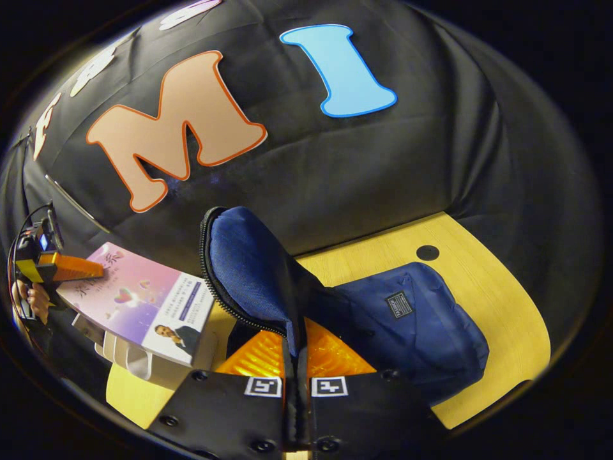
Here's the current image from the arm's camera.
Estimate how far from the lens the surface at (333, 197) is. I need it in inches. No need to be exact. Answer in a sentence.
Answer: It's about 18 inches away.
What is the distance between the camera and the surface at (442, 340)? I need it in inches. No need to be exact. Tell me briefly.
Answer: 8 inches or so.
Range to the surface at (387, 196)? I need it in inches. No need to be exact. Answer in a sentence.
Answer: I'd estimate 18 inches.
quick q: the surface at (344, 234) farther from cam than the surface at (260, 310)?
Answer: Yes.
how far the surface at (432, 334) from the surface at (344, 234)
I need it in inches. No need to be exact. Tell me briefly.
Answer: 14 inches
